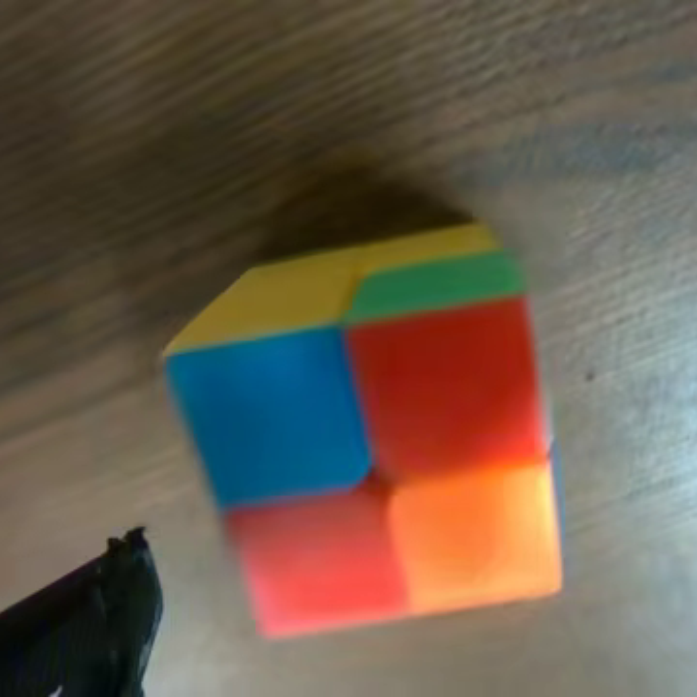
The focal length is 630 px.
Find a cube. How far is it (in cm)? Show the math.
Pixel: (353, 378)
Endpoints: (203, 463), (542, 403)
Size in pixels = √((542 − 203)² + (463 − 403)²) = 344 px
True size ≈ 4.9 cm
Distance = focal length × true size / size in pixels = 630 × 4.9 / 344 = 9.0 cm
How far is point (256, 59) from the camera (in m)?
0.12
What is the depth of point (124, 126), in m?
0.12
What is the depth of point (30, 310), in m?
0.14
